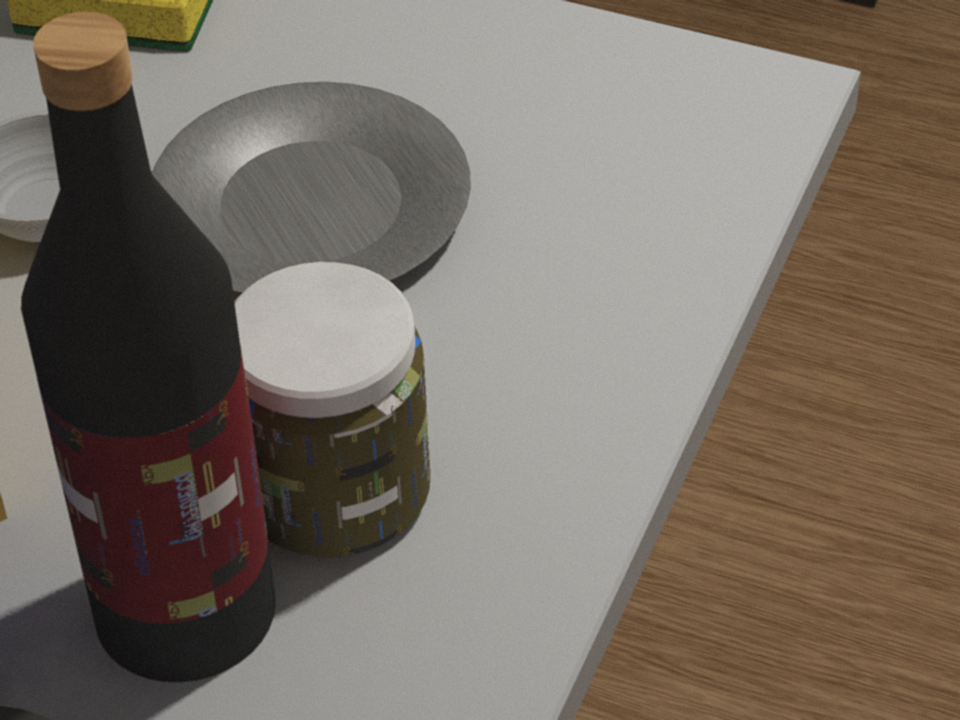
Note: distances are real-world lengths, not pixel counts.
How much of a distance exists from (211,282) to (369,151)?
0.350 m

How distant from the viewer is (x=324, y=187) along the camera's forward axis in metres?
1.130

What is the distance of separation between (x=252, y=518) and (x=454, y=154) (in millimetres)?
298

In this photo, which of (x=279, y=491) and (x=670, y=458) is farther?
(x=670, y=458)

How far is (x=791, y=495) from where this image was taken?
76.03 inches

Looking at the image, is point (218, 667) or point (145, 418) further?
point (218, 667)

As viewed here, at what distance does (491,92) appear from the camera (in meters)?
1.185

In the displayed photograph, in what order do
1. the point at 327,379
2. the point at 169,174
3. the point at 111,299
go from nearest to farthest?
the point at 111,299, the point at 327,379, the point at 169,174

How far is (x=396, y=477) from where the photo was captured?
3.109ft

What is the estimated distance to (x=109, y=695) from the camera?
3.039 feet

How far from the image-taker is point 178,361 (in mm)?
802

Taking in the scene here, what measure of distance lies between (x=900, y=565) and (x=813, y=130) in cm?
79.3

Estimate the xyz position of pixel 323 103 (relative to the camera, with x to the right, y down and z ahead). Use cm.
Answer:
(-8.0, -13.1, 116.3)

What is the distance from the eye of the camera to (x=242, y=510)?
34.72 inches

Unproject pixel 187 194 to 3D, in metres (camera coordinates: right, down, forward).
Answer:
(-0.144, -0.081, 1.119)

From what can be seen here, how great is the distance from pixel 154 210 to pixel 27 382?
0.289 metres

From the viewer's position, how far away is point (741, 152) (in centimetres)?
114.8

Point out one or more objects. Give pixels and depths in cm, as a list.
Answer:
- bottle (142, 382): 80.2 cm
- plate (318, 179): 113.4 cm
